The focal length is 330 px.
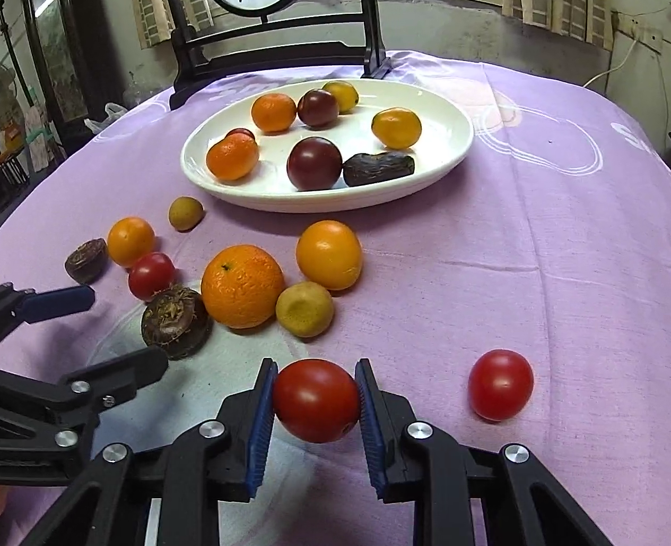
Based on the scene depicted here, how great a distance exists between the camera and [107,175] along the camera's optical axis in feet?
1.052

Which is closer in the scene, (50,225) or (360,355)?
(360,355)

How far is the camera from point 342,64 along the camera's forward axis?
420mm

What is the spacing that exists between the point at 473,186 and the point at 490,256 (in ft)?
0.241

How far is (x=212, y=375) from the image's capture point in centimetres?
15.2

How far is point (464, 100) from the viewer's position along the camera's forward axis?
13.18 inches

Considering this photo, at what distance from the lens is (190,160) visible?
24.8cm

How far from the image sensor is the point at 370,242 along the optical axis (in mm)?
202

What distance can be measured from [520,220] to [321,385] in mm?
186

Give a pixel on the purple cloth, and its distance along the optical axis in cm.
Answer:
(554,296), 16.1 cm

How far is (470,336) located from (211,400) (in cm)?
13.3

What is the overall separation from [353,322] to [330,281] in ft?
0.079

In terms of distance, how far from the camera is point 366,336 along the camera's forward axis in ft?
0.522

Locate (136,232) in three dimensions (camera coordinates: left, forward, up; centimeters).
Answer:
(13.8, 19.6, 3.0)

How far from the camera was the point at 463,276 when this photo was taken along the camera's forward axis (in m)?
0.179

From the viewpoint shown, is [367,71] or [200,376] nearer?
[200,376]

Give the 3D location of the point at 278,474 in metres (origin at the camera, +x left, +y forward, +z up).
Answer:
(0.023, 0.118, -0.085)

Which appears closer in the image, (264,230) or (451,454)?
(451,454)
